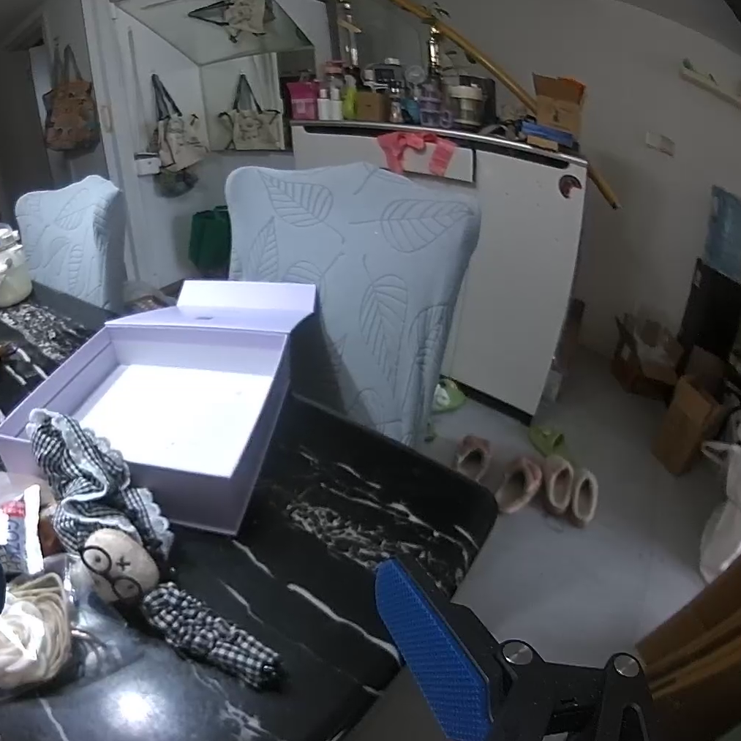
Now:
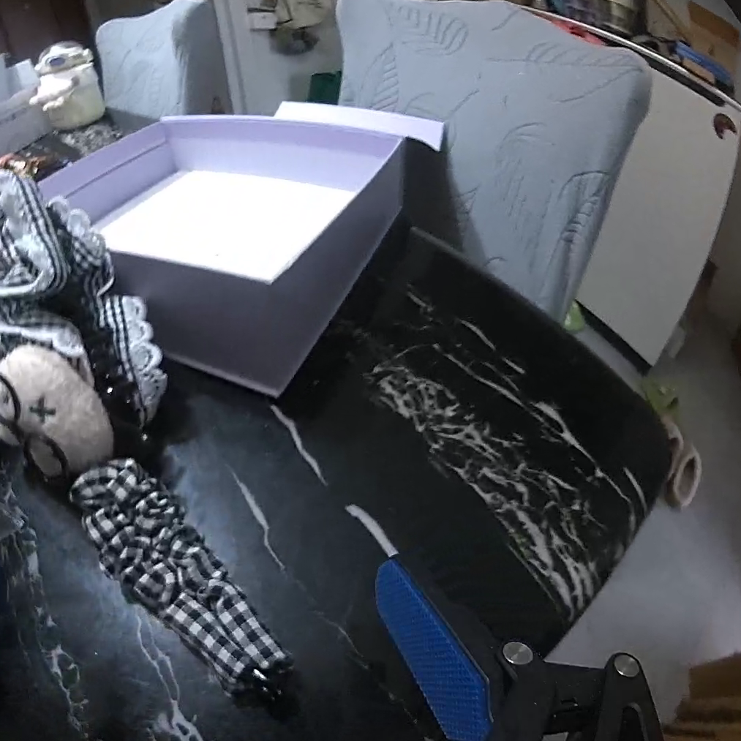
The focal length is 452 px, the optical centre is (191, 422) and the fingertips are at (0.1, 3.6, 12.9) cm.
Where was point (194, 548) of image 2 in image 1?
[218, 618]
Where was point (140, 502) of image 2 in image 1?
[183, 602]
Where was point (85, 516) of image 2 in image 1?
[154, 616]
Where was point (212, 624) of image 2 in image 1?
[239, 650]
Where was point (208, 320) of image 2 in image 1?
[186, 498]
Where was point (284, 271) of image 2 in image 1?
[236, 468]
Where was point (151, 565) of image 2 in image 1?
[198, 632]
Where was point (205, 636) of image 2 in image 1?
[237, 656]
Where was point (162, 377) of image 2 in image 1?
[171, 534]
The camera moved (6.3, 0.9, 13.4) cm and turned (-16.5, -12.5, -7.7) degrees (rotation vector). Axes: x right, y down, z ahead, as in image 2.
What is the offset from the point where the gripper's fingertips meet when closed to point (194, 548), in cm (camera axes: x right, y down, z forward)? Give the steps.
In image 1: (218, 618)
Lens distortion: small
With the camera's turn undone = (218, 618) rotated by (16.5, 12.5, 7.7) degrees = (297, 489)
Shift in x = 297 − 194 = 103 px
Pixels from centre = 297 − 191 = 106 px
Depth = (focal length × move right − pixels from centre × move ahead) ÷ shift = (452 × 6.3 − 106 × 13.4) ÷ 103 = (2847.6 − 1420.4) ÷ 103 = 1427.2 ÷ 103 = 13.9 cm
Right of the camera = (x − centre x) × depth ÷ focal length = (194 − 191) × 13.9 ÷ 452 = 0.1 cm
Down from the camera = (y − centre y) × depth ÷ focal length = (548 − 422) × 13.9 ÷ 452 = 3.9 cm
From the fingertips = (right, down, depth) − fingertips = (0.1, 3.9, 13.9) − (0.1, 3.6, 12.9) = (0.0, 0.3, 1.0) cm
Between the fingers? maybe
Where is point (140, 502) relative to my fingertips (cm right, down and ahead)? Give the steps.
In image 1: (183, 602)
Lens distortion: small
With the camera's turn undone = (183, 602) rotated by (16.5, 12.5, 7.7) degrees = (266, 469)
Shift in x = 266 − 140 = 126 px
Pixels from centre = 266 − 191 = 75 px
Depth = (focal length × move right − pixels from centre × move ahead) ÷ shift = (452 × 6.3 − 75 × 13.4) ÷ 126 = (2847.6 − 1005) ÷ 126 = 1842.6 ÷ 126 = 14.6 cm
Right of the camera = (x − centre x) × depth ÷ focal length = (140 − 191) × 14.6 ÷ 452 = -1.6 cm
Down from the camera = (y − centre y) × depth ÷ focal length = (502 − 422) × 14.6 ÷ 452 = 2.6 cm
From the fingertips = (right, down, depth) − fingertips = (-1.6, 2.6, 14.6) − (0.1, 3.6, 12.9) = (-1.7, -1.0, 1.7) cm
Between the fingers? no
